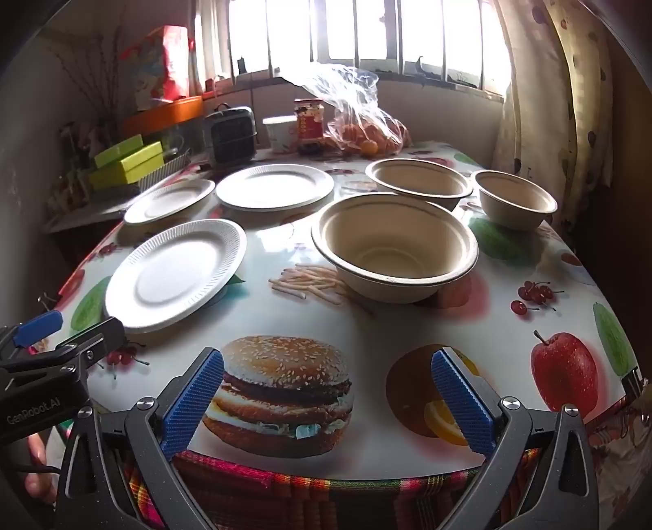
depth from camera for the spot at 444,378
Measure in millimeters. Reply in plain English.
91 millimeters, roughly.
What depth does the camera see the spot at 395,174 at? Measure in millimeters. Reply in plain English.
It's 310 millimeters away.
Give me the range from the camera to the spot at 334,369. Measure in millimeters. Reply in plain English.
Maybe 149 millimeters.
Tell me how far it is between the spot at 416,440 and the spot at 395,174. Measure in millimeters. Reply in plain English.
I'd say 306 millimeters.
Give me the depth of the spot at 349,80. Measure in millimeters. Reply in plain English.
About 474 millimeters from the camera.
Compute the depth of the spot at 435,297 in camera coordinates. Measure in millimeters. Reply in plain English.
Around 189 millimeters.
Please determine how far apart the spot at 182,259 and the spot at 349,80 are. Measure in millimeters. Reply in plain English.
Best guess: 558 millimeters.
